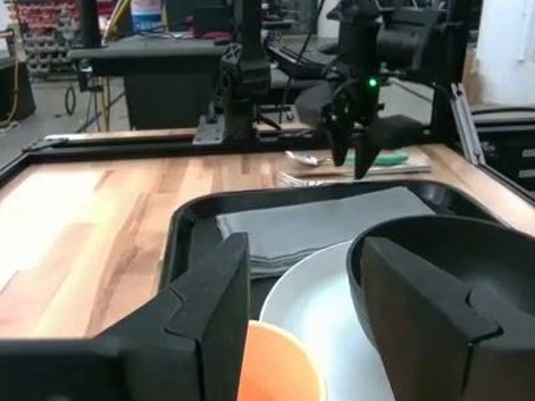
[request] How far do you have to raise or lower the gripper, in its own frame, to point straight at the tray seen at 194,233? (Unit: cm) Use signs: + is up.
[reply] -17.9
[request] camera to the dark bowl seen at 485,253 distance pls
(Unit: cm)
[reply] 33.7
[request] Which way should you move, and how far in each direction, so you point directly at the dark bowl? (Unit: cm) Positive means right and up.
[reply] (16.1, -11.6)
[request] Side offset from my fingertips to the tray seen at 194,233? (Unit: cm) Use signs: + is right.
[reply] -9.8
